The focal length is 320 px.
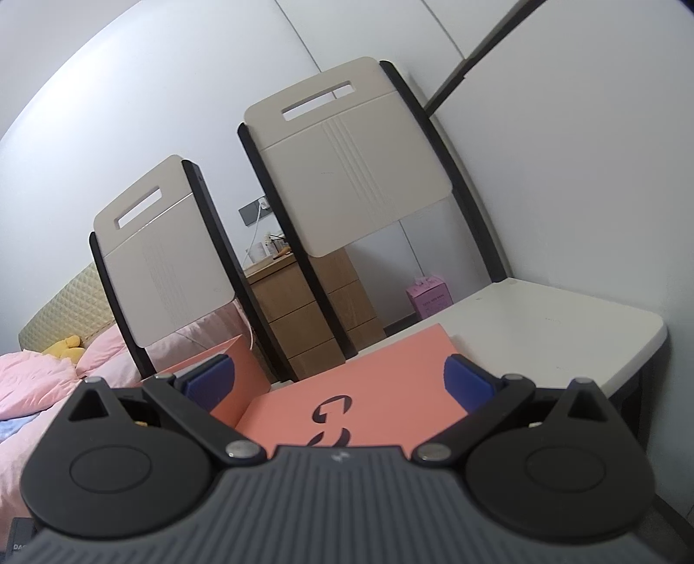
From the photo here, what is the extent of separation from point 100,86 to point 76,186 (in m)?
0.660

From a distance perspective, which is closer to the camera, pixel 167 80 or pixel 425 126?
pixel 425 126

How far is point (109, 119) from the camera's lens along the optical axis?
4.513 feet

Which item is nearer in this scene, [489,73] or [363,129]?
[489,73]

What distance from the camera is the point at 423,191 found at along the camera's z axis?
55.8cm

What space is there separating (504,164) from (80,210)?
6.707 feet

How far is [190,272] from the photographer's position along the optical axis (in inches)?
23.72

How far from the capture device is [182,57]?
1.331 metres

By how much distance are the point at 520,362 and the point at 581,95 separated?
11.18 inches

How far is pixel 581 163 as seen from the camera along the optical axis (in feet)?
0.837

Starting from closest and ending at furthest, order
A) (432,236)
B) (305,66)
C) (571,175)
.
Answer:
(571,175) < (432,236) < (305,66)

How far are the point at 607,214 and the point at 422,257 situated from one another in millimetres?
1156

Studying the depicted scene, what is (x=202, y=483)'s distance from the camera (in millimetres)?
44

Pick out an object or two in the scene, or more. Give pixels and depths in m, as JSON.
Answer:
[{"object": "white chair seat", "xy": [542, 329], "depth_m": 0.329}]

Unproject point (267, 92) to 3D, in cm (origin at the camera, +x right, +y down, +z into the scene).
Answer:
(-33.5, -91.3, 136.0)

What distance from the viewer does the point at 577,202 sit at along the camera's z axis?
0.953 feet

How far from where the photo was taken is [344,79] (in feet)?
1.819

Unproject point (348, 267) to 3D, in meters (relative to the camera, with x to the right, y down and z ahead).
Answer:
(0.036, -0.044, 1.064)
